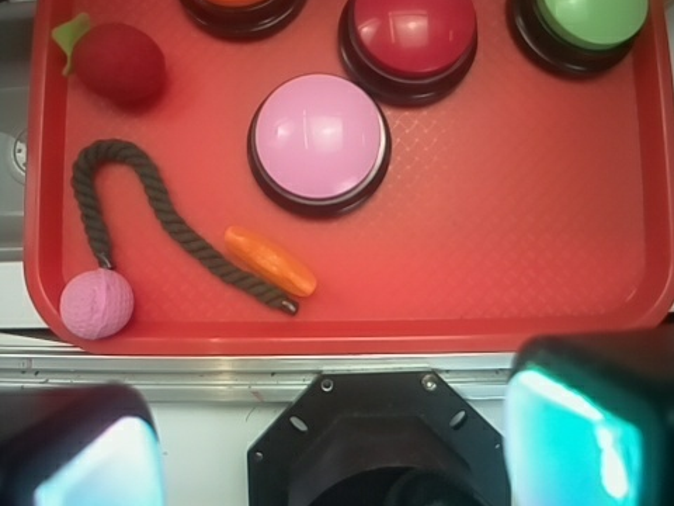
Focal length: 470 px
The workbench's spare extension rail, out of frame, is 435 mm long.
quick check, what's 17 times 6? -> 102
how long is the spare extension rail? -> The spare extension rail is 435 mm long.
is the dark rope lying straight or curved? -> Curved, bent into a hook
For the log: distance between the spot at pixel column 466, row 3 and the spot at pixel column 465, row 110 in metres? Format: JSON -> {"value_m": 0.062}
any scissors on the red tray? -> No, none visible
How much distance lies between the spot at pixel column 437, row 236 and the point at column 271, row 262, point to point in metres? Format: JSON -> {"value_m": 0.103}
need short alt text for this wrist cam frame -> Colorful push buttons and toys on a red tray
